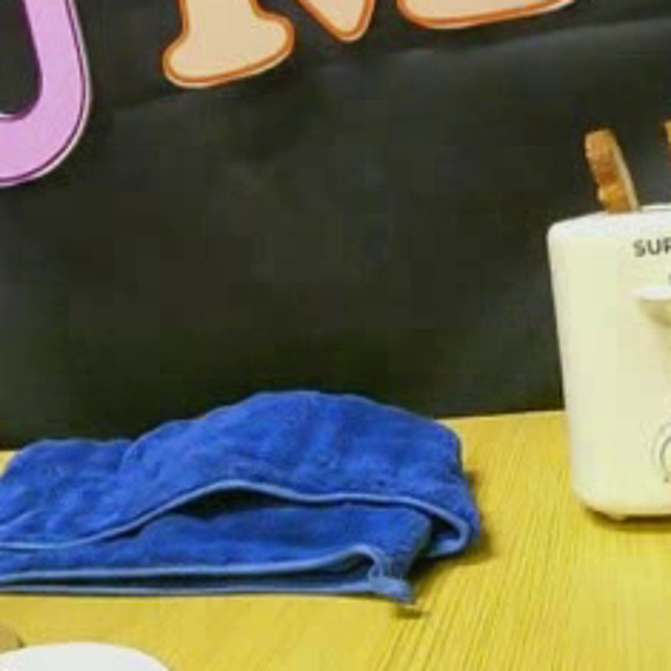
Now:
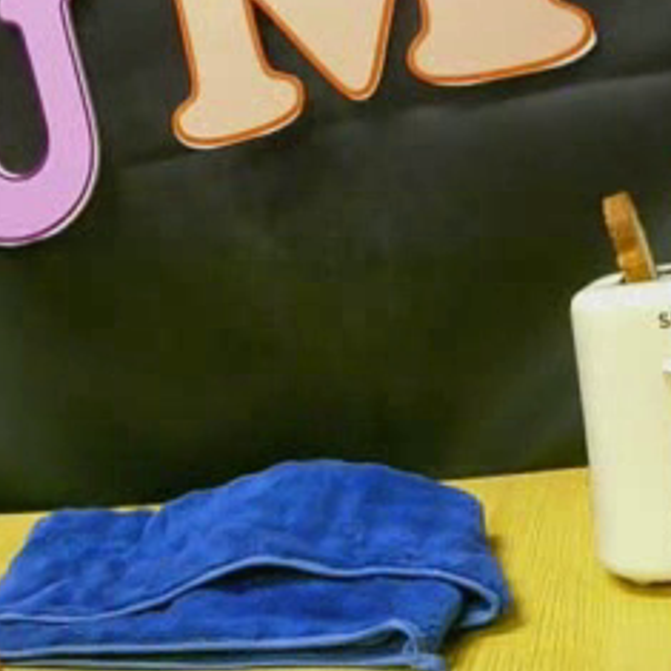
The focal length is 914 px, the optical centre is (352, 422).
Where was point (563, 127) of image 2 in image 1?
[554, 71]
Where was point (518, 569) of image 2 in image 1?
[492, 503]
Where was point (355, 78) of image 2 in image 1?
[345, 20]
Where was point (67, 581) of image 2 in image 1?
[41, 509]
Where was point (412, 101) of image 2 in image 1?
[403, 43]
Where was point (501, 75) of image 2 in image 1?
[491, 19]
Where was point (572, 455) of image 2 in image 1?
[551, 391]
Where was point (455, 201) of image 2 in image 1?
[444, 142]
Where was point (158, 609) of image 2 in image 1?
[128, 535]
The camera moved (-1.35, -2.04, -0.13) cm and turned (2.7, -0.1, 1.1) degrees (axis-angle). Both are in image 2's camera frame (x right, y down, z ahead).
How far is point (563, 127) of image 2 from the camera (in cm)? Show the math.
Same point in image 1: (554, 71)
Lens distortion: too large to triangulate
Depth by eye ≈ 64.5 cm
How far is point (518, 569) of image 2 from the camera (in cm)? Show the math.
Same point in image 1: (492, 503)
Lens distortion: too large to triangulate
Depth by eye ≈ 50.9 cm
